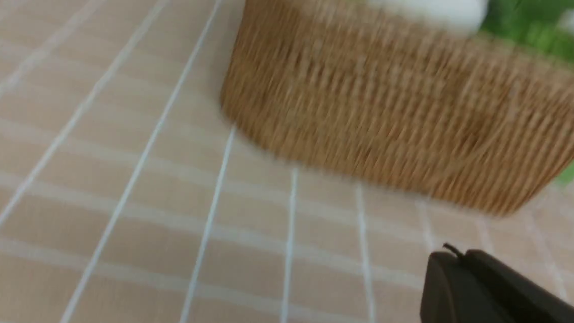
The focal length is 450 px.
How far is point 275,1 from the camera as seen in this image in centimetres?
26.2

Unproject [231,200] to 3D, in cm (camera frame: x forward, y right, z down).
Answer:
(27.0, -3.3, 2.3)

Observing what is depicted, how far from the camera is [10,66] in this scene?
29.7 centimetres

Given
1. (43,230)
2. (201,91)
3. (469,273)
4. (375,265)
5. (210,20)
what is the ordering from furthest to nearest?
(210,20)
(201,91)
(375,265)
(43,230)
(469,273)

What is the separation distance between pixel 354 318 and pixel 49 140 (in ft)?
0.642

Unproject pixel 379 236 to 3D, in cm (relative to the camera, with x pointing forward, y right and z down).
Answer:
(28.7, 5.8, 4.8)

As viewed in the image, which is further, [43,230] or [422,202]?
[422,202]

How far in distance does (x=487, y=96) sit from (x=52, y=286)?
0.801ft

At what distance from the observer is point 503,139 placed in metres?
0.283

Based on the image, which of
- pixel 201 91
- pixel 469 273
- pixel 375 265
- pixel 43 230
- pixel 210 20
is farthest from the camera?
pixel 210 20

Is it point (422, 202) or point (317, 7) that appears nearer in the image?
point (317, 7)

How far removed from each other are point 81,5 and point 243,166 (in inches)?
8.32

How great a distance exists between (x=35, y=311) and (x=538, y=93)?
0.277m

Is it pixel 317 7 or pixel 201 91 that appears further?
pixel 201 91

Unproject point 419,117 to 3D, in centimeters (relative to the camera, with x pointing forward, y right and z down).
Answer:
(27.5, 7.9, -2.6)

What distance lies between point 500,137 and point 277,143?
13.8 centimetres

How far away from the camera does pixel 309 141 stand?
292mm

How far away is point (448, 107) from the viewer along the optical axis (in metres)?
0.270

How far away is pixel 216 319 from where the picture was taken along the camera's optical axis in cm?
20.9

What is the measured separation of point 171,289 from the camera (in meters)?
0.213

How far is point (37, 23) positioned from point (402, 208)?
0.990 feet

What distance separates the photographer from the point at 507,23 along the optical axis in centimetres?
38.3

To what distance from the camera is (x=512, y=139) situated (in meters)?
0.283
